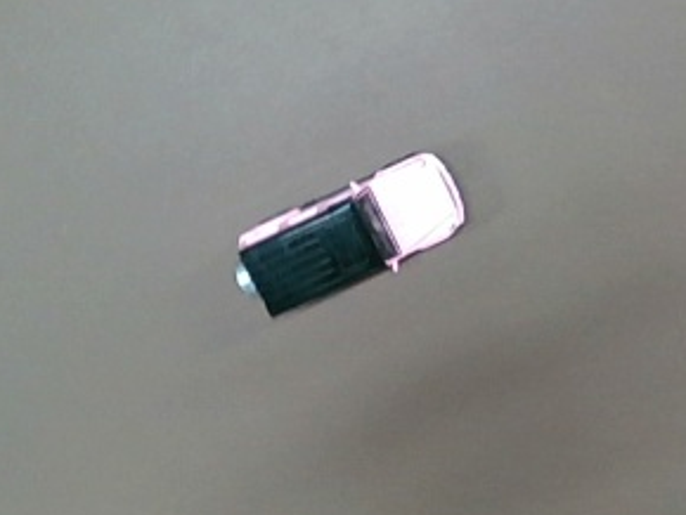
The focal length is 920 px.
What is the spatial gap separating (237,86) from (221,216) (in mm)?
77

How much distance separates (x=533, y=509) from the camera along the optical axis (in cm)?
57.5

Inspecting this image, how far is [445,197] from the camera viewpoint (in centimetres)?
52.1

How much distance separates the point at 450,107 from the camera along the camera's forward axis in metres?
0.531

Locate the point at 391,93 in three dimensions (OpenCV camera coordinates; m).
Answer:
(0.029, -0.096, 0.533)

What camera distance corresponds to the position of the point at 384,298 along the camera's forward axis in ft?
1.834

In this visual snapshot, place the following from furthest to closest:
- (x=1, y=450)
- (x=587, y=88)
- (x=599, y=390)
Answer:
(x=1, y=450) → (x=599, y=390) → (x=587, y=88)

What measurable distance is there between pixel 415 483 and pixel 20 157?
0.303 metres

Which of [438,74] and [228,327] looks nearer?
[438,74]

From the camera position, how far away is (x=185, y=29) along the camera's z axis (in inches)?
21.16

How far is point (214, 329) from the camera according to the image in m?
0.573

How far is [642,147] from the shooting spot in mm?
523

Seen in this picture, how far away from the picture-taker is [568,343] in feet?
1.810

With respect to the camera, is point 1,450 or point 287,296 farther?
point 1,450

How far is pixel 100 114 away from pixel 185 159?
53 mm

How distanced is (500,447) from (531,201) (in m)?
0.156

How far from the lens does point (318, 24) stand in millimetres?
529

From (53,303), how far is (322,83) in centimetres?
20.6

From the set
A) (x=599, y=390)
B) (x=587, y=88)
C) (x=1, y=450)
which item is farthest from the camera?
(x=1, y=450)

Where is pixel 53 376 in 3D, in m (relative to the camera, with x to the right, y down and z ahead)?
(-0.169, 0.070, 0.588)

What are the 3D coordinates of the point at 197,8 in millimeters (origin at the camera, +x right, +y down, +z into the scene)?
(-80, -142, 534)

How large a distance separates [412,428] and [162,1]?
0.957ft

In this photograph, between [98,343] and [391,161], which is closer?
[391,161]
